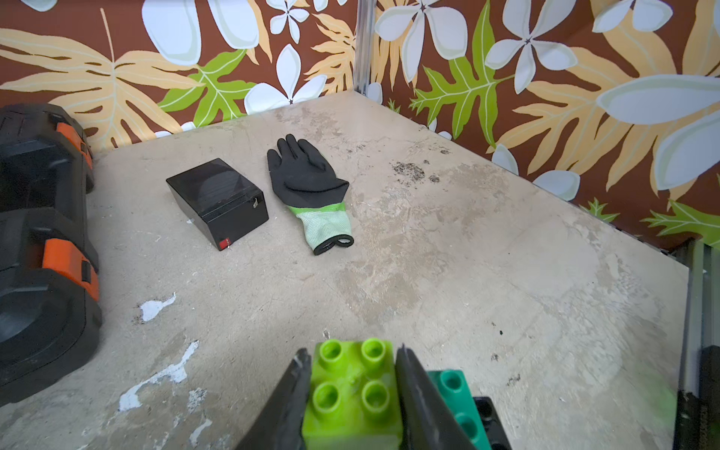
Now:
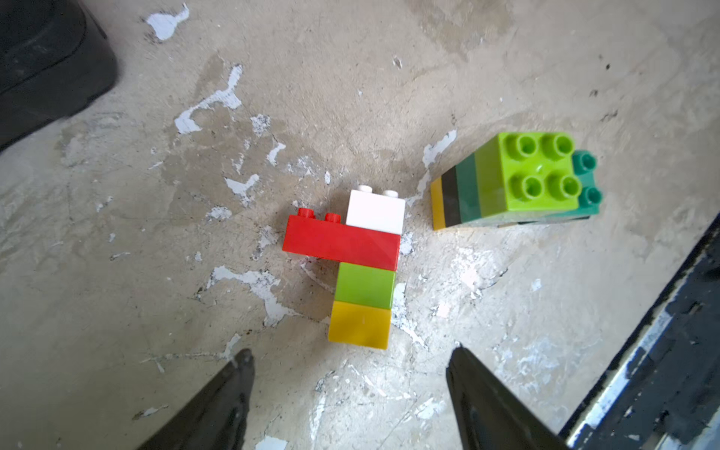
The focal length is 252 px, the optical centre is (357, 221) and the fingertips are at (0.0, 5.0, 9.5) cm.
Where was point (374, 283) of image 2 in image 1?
out of view
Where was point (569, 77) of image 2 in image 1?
[470, 343]
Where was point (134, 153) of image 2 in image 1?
[66, 435]
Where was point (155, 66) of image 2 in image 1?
[128, 344]
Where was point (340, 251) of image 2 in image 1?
out of view
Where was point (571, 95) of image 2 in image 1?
[475, 360]
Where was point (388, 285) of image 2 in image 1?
out of view
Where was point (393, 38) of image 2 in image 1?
[325, 314]
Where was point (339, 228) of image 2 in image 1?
out of view
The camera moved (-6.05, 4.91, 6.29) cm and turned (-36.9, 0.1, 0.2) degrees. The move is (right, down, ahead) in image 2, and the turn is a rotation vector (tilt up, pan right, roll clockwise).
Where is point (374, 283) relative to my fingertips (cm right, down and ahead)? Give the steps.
In image 1: out of view, so can't triangulate
Depth ≈ 13.8 cm
Right of the camera ≈ 0.9 cm
Down from the camera ≈ 3.2 cm
From the fingertips = (right, down, depth) − fingertips = (0.9, 3.2, 13.8) − (0.0, 5.0, 9.5) = (0.9, -1.8, 4.3) cm
Between the fingers? no
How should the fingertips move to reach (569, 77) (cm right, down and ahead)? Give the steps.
In image 1: (470, 343)
Lens distortion: small
Without the rotation = (470, 343) rotated by (36.9, -0.1, -0.2) degrees = (460, 171)
Parallax in x = 460 − 569 = -109 px
Pixels from centre = 460 − 357 = 103 px
Depth = (focal length × move right − pixels from centre × move ahead) / parallax = (252 × (-6.05) − 103 × 6.29) / (-109) = (-1524.6 − 647.87) / (-109) = -2172.47 / (-109) = 19.9 cm
Right of the camera ≈ 16.8 cm
Down from the camera ≈ -10.6 cm
From the fingertips = (right, down, depth) − fingertips = (16.8, -10.6, 19.9) − (0.0, 5.0, 9.5) = (16.8, -15.6, 10.4) cm
Between the fingers? no
